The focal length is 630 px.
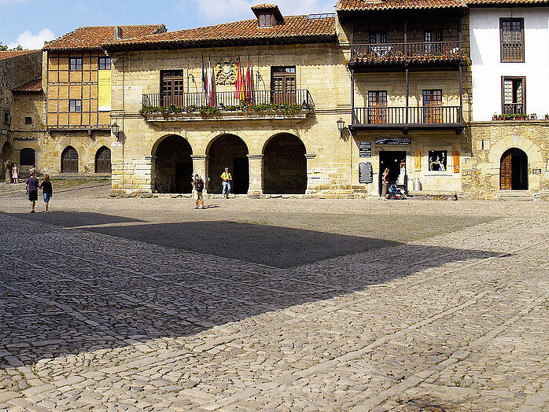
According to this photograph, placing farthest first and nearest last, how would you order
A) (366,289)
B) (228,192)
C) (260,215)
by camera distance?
(228,192) > (260,215) > (366,289)

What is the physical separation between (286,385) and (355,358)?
908mm

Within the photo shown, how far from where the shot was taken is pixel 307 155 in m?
32.1

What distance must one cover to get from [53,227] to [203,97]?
18.3 m

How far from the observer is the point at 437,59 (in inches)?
1210

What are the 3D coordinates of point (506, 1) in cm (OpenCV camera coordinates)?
(1102, -980, 3120)

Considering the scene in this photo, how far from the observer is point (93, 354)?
5.12 metres

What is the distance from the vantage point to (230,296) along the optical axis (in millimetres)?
7611

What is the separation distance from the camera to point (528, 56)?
31.7 metres

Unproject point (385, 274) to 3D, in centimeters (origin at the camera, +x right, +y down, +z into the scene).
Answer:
(157, 97, 934)

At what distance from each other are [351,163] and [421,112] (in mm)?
4146

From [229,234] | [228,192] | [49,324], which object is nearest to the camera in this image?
[49,324]

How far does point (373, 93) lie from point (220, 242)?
21.3 m

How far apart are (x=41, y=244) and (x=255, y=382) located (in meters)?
8.61

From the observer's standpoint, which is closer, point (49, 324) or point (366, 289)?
point (49, 324)

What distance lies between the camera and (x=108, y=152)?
144 ft

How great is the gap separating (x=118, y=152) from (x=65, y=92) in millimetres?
13523

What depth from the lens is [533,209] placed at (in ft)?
75.1

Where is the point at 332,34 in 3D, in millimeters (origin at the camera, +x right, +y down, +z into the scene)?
(2818, -8437, 31398)

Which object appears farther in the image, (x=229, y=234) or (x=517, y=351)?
(x=229, y=234)

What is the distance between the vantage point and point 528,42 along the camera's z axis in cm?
3176

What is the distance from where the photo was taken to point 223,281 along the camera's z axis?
28.1 feet

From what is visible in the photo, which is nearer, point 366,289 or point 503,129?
point 366,289
